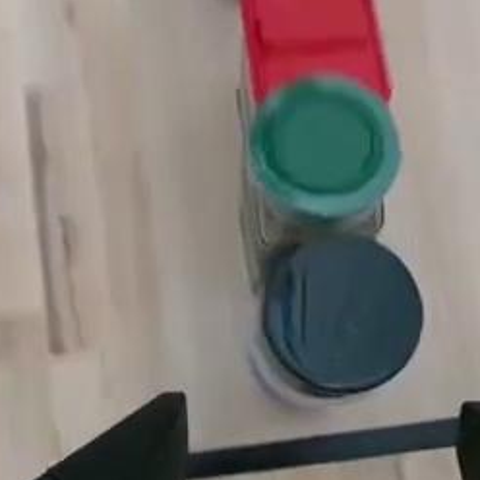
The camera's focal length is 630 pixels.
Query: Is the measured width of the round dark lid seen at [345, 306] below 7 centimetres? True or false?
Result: True
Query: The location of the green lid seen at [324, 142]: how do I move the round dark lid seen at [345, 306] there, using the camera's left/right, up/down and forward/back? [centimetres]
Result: 0.5 centimetres to the left, 4.8 centimetres up, 1.3 centimetres forward
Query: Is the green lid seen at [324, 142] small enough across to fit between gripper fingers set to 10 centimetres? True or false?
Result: True
